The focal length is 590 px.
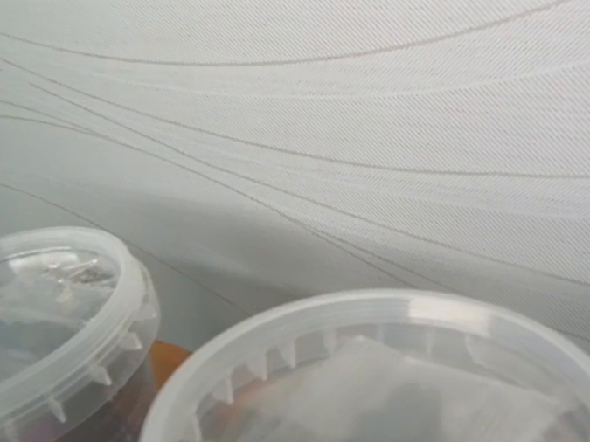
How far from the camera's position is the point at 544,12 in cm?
30.7

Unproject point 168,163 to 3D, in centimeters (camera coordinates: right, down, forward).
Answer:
(-10.6, -4.8, 53.4)

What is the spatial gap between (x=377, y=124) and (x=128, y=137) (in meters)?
0.24

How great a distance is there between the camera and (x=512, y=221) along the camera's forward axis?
0.37m

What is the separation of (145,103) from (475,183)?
0.28m

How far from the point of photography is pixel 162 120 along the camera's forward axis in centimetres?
51.0

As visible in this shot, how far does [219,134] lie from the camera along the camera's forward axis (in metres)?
0.49

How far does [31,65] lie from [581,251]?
48.0 cm

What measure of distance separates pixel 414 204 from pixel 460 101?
0.08 meters

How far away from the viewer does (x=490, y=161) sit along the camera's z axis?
363 mm

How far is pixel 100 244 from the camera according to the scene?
172mm

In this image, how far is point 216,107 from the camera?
47.3cm

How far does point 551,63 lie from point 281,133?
20.8cm

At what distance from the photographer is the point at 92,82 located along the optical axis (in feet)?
1.74

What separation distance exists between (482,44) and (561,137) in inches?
2.76

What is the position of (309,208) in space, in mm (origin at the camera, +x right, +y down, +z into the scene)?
(15, -10, 469)

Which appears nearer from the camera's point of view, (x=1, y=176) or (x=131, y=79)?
(x=131, y=79)

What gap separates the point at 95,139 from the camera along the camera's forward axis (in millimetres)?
564

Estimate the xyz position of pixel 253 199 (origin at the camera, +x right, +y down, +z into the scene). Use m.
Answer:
(-0.030, -0.018, 0.502)
